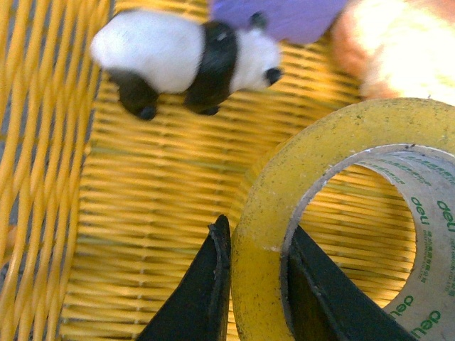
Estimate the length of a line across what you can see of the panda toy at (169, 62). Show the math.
Real span ≈ 7.4 cm
Opposite edges: (102, 68), (280, 53)
Apparent span = √((280 - 102)² + (68 - 53)²) = 179 px
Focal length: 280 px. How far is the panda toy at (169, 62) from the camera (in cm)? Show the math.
Distance from the camera = focal length · real span / apparent span = 280 · 7.4 / 179 = 11.6 cm
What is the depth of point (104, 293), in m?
0.13
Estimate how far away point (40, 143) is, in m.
0.11
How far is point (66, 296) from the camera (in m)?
0.13
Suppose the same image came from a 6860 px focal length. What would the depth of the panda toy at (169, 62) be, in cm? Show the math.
Distance from the camera = focal length · real span / apparent span = 6860 · 7.4 / 179 = 283.6 cm
